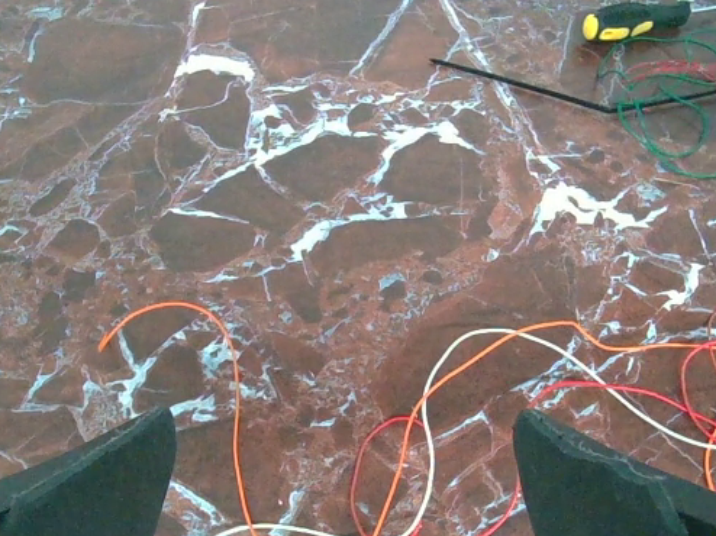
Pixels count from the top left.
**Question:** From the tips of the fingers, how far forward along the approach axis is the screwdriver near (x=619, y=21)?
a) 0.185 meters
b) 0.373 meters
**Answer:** b)

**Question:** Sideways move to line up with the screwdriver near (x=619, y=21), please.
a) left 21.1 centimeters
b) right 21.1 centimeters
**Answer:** b)

